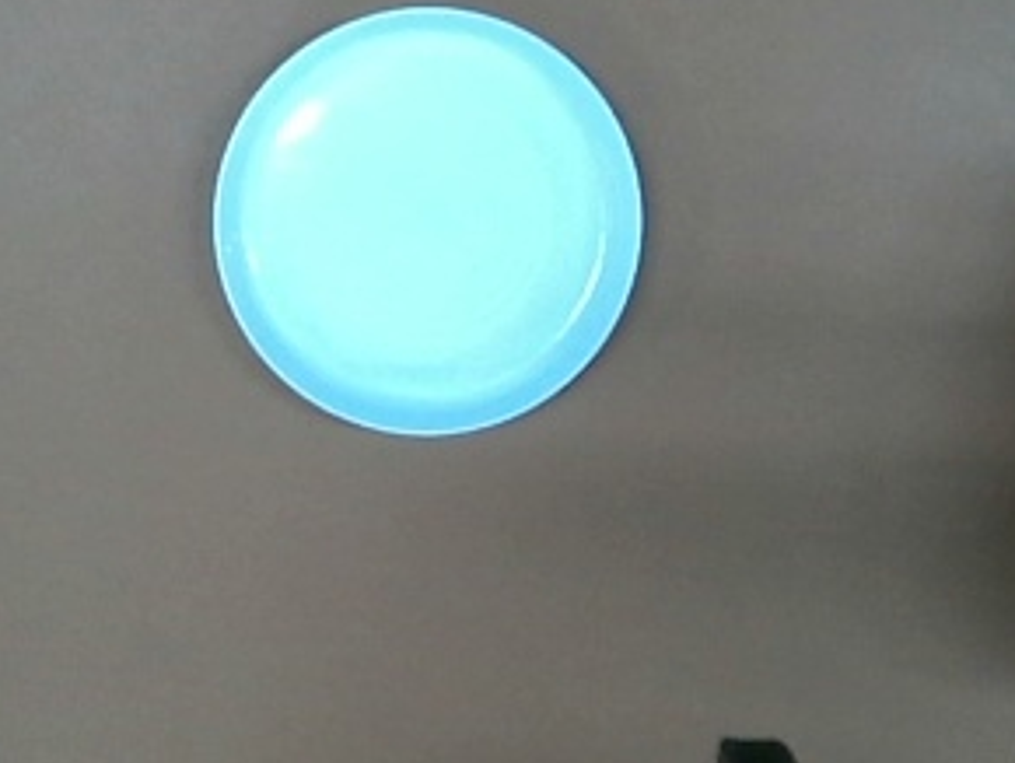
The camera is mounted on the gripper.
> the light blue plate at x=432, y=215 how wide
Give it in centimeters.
Something like 18.5 centimeters.
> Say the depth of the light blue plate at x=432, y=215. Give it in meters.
It's 0.603 meters away.
